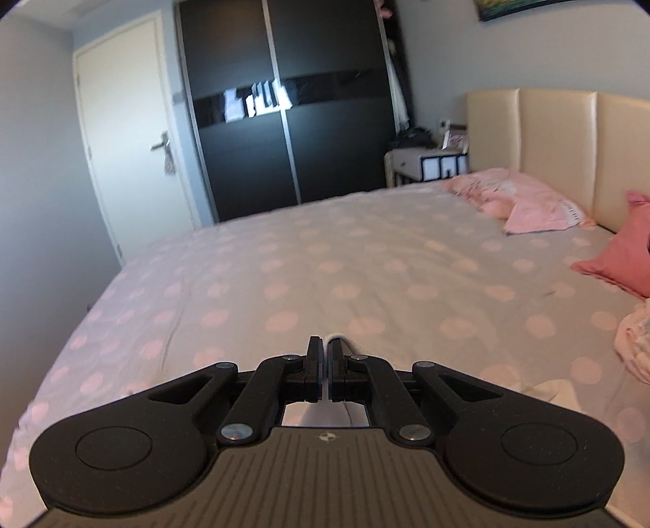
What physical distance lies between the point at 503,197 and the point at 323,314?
0.86m

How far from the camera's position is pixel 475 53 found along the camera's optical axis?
4.179 ft

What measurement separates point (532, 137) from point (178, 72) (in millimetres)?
2354

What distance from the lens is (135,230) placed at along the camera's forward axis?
2.16m

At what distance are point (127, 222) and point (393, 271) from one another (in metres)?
2.32

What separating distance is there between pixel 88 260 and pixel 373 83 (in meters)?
2.61

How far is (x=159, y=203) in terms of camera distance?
212.3 cm

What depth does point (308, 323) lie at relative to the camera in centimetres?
64.0

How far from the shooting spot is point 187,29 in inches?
61.92

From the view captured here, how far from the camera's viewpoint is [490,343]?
49.3cm

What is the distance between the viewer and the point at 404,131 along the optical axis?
213.3 centimetres

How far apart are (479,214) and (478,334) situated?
0.72 metres

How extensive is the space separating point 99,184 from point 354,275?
93.83 inches

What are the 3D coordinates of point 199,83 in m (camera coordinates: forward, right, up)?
(1.822, -0.976, 1.425)

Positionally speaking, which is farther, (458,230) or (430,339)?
(458,230)

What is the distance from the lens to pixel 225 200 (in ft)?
7.47

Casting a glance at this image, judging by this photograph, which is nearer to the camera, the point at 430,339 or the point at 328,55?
the point at 430,339

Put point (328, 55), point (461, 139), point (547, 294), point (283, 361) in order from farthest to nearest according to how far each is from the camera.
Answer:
point (328, 55), point (461, 139), point (547, 294), point (283, 361)

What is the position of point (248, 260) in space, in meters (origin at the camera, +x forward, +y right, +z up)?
(0.979, -0.262, 0.035)

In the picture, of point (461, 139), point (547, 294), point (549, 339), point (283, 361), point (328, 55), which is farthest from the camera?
point (328, 55)

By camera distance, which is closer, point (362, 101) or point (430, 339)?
point (430, 339)

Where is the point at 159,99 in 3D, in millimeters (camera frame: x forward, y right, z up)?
(1765, -1277, 1306)

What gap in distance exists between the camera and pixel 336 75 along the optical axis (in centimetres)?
199.5
